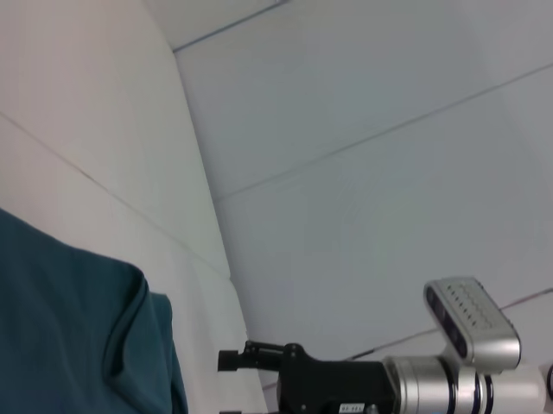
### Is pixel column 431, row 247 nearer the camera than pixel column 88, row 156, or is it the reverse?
pixel column 88, row 156

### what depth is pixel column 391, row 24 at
about 105.9 cm

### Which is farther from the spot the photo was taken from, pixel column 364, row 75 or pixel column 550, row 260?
pixel column 364, row 75

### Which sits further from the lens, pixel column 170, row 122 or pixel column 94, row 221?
pixel column 170, row 122

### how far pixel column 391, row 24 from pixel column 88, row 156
about 72.2 cm

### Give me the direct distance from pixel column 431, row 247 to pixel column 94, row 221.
about 59.2 cm

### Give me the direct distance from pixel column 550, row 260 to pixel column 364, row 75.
about 47.9 cm

